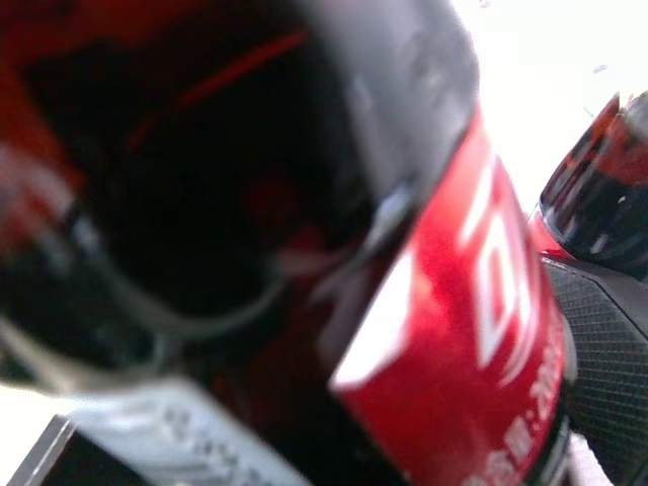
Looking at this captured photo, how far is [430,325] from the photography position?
0.171 ft

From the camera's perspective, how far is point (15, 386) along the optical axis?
0.074 m

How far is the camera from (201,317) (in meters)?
0.049

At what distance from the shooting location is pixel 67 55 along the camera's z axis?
0.039 meters

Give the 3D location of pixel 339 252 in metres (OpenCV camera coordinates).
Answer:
(0.002, 0.001, 0.051)

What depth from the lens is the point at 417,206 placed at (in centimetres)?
5.3

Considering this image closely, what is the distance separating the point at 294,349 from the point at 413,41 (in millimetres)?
44

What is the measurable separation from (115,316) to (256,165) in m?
0.025

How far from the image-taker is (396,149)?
52 millimetres

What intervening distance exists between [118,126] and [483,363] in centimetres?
5.4

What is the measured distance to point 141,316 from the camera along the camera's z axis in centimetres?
4.7

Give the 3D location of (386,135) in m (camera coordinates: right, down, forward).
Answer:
(0.008, -0.014, 0.052)

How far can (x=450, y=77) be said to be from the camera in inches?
2.37

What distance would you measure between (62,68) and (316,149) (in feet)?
0.090

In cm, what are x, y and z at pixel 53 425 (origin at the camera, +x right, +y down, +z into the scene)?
(-3.1, 2.2, 4.6)

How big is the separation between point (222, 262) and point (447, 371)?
0.032 metres

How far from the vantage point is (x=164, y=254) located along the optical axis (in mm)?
46

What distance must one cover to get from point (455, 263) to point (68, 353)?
2.00 inches
